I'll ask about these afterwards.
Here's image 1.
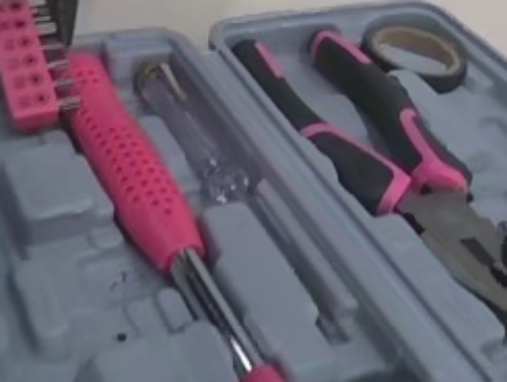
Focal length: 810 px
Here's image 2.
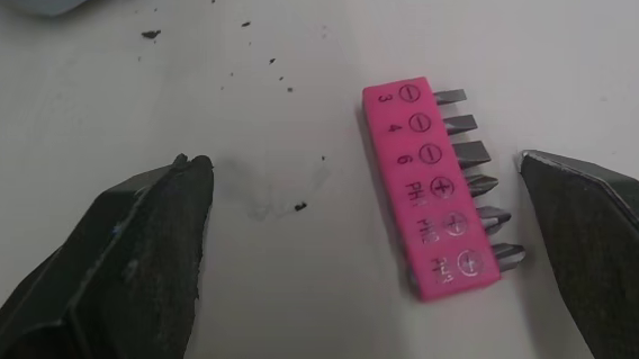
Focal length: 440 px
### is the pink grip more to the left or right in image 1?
left

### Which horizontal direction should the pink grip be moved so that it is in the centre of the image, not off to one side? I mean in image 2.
left

